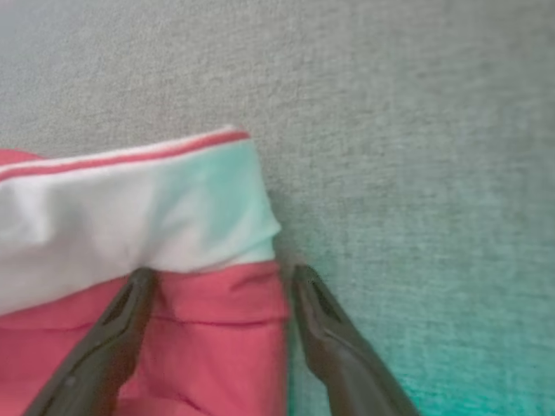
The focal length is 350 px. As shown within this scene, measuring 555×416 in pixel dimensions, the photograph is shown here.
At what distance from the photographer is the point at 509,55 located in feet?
0.298

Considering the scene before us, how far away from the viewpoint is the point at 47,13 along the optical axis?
0.192 metres

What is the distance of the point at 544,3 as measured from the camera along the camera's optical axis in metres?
0.092

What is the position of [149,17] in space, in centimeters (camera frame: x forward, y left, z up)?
(14.8, 5.4, 8.1)

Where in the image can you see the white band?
[48,237]

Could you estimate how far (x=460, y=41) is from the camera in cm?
9.6

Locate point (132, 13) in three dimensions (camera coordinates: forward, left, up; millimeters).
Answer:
(155, 65, 87)

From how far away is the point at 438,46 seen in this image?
0.320 feet

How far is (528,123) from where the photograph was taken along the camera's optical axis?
85 millimetres

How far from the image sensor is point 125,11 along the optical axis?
0.157 metres

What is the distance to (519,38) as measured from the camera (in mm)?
91

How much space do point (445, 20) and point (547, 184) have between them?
0.048 m

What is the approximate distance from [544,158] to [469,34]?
1.41 inches
